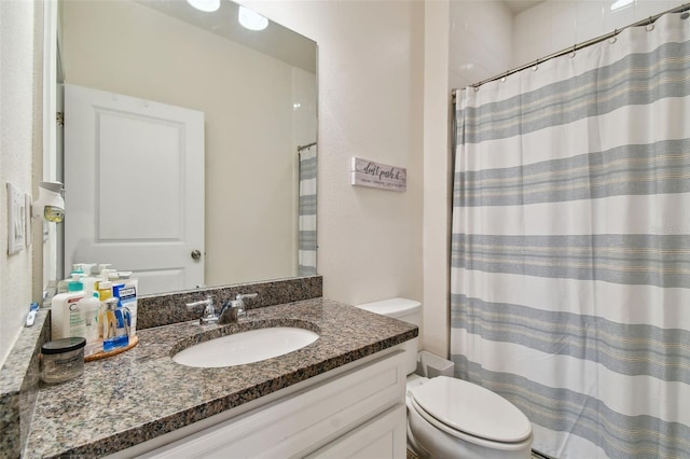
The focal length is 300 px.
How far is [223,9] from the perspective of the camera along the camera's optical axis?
111 centimetres

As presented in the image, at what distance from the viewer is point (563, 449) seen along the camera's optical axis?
4.48ft

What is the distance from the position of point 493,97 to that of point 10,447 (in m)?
2.04

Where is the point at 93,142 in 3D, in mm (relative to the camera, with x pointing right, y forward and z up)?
(-749, 879, 258)

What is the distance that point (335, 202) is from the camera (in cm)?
143

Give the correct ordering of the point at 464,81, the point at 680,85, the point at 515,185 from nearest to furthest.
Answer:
1. the point at 680,85
2. the point at 515,185
3. the point at 464,81

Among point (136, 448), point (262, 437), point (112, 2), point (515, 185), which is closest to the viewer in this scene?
point (136, 448)

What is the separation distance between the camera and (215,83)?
3.62 feet

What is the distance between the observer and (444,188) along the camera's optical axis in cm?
178

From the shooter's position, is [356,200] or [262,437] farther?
[356,200]

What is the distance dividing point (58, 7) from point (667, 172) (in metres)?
2.10

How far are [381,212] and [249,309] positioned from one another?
86 cm

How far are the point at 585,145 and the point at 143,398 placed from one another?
5.82 feet

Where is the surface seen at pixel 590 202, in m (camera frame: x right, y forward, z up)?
(1.08, 1.30, 0.12)

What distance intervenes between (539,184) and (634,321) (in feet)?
2.23

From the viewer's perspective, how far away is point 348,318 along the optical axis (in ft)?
3.39

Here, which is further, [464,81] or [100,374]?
[464,81]

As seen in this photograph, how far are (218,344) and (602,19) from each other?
2.81m

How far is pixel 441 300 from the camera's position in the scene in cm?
179

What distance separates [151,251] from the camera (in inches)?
38.2

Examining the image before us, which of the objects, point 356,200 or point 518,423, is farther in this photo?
point 356,200

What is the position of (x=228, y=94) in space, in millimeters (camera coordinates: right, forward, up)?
(-450, 1137, 521)

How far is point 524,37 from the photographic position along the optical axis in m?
2.35
